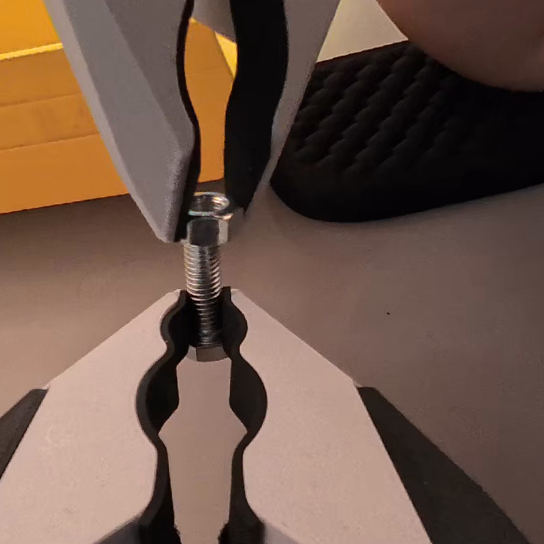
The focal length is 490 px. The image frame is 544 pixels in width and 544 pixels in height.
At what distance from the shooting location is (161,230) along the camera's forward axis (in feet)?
0.37

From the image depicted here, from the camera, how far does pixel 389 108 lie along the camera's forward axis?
317 mm

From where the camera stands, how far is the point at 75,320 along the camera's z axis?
0.26 meters

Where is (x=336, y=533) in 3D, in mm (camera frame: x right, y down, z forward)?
(9, 37, 66)

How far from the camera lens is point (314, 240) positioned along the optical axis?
282 millimetres

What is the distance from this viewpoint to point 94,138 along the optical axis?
0.27m

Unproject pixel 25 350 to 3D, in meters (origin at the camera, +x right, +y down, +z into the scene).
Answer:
(-0.133, 0.043, 0.245)

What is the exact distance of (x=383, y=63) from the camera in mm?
338

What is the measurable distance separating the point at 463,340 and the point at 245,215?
6.18 inches

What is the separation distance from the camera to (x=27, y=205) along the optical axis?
298 mm

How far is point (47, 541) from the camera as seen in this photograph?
6.0cm

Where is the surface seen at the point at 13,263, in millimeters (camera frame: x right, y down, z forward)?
(-157, -4, 281)

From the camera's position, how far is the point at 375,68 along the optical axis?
0.34 metres
